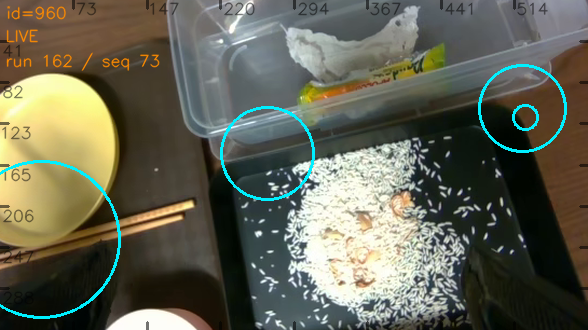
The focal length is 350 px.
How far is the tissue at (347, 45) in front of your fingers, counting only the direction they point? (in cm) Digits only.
27.3
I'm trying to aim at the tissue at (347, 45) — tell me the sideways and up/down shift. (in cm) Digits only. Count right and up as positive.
(5.8, 2.0)
